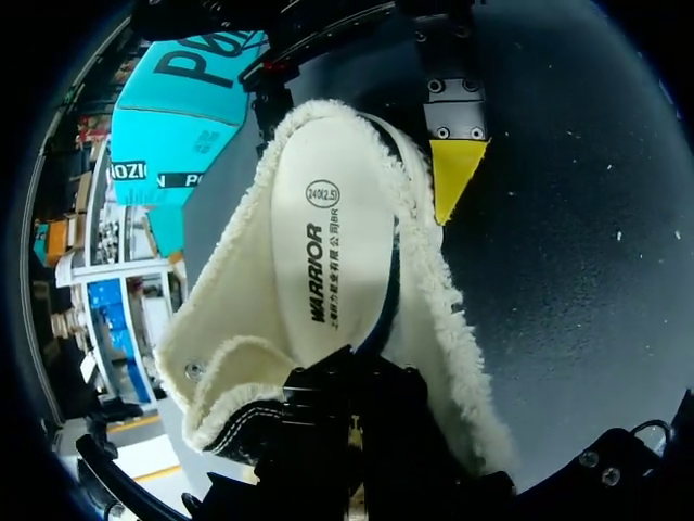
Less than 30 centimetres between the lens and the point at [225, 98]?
Yes
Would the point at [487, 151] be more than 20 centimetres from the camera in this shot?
No
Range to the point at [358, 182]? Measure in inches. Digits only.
3.2
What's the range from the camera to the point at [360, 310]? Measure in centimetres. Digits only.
9.8
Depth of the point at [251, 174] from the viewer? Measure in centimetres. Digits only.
18.8
